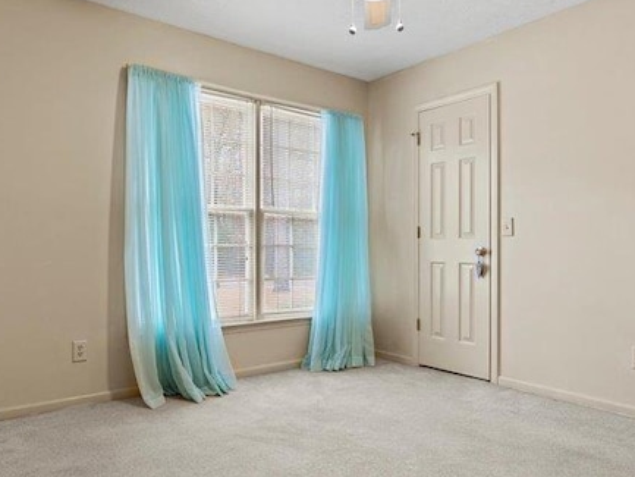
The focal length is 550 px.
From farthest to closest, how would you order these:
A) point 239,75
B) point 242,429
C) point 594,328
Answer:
point 239,75
point 594,328
point 242,429

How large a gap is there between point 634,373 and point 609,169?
4.02 ft

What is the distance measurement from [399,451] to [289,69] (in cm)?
310

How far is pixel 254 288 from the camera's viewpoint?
4.28 metres

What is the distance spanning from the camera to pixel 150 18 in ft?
12.0

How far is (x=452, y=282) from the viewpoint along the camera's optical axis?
4385mm

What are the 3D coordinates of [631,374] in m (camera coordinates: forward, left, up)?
(3.34, -1.84, -0.80)

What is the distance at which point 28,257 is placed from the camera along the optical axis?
123 inches

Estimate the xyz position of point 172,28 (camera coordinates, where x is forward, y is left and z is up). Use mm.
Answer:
(3792, 1027, 1480)

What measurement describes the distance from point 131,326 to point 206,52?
204 cm

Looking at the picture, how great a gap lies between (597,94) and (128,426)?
3.44 meters

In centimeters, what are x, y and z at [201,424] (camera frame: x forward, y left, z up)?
(303, 65, -104)

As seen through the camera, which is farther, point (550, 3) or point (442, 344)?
point (442, 344)

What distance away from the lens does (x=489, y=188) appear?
162 inches

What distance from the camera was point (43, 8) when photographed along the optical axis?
3.21 meters

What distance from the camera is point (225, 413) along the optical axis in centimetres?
326

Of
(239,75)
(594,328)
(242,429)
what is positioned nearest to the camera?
(242,429)

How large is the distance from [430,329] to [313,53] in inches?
96.0

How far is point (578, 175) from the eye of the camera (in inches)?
142

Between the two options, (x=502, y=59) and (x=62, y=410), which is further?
(x=502, y=59)

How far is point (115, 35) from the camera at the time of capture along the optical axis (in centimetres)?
351

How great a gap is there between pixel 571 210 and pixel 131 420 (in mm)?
3018

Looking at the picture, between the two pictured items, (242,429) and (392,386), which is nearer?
(242,429)
